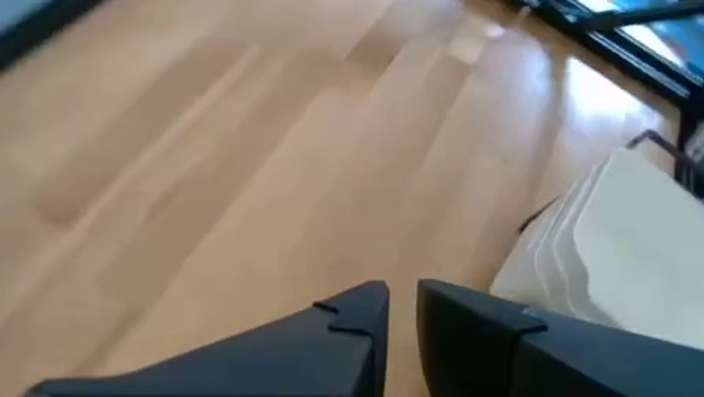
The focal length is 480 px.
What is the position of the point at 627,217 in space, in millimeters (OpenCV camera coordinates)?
(234, 16, 406)

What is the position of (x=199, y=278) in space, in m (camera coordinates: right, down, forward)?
(-0.130, 0.068, 0.407)

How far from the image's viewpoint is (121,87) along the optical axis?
47.3 centimetres

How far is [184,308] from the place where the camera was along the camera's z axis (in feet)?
1.281

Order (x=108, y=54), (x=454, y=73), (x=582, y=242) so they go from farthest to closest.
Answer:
1. (x=454, y=73)
2. (x=108, y=54)
3. (x=582, y=242)

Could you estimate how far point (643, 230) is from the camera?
408 mm

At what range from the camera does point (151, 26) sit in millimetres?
521

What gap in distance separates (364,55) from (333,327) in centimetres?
56.8

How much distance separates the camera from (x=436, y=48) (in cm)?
66.2

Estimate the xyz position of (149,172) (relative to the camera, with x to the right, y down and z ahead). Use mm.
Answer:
(-183, -23, 440)

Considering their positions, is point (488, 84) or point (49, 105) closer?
point (49, 105)

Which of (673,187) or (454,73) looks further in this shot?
(454,73)

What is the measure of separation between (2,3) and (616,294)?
1.990 feet

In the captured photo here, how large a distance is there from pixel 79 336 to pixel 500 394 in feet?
1.238

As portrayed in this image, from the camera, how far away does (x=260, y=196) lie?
464 mm

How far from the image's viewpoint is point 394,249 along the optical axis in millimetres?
484

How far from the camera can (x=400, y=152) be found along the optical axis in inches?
21.59

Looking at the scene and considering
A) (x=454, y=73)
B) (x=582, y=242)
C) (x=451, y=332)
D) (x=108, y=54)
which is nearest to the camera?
(x=451, y=332)

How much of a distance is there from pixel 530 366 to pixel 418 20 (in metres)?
0.675

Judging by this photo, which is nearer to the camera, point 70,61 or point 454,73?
point 70,61

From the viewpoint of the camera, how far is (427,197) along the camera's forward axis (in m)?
0.530

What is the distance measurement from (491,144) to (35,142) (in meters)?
0.485

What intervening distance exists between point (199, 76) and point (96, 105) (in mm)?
105
